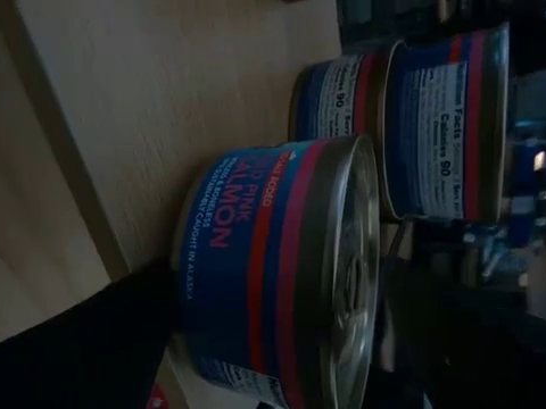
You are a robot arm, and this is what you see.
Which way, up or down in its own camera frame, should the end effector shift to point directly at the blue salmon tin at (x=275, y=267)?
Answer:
up
